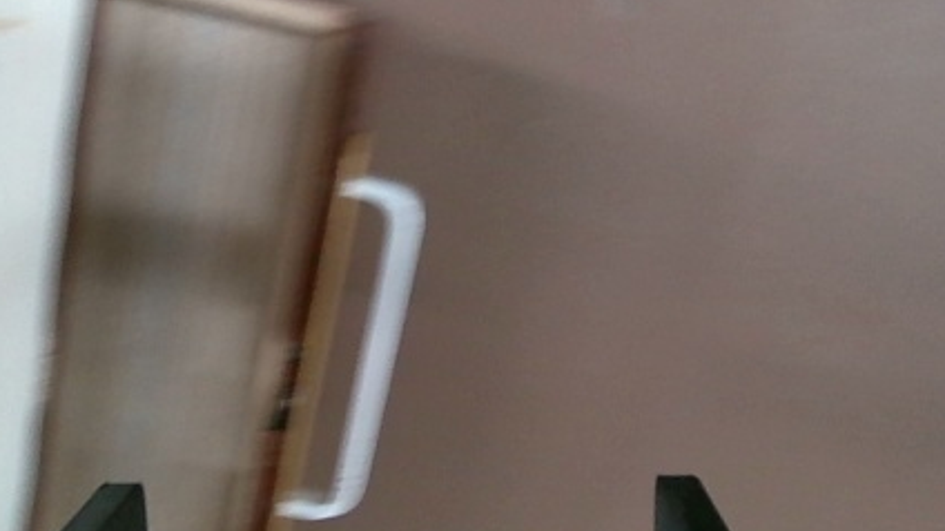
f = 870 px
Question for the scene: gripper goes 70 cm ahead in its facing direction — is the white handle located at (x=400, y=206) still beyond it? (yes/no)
No.
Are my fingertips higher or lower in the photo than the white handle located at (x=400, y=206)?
Lower.
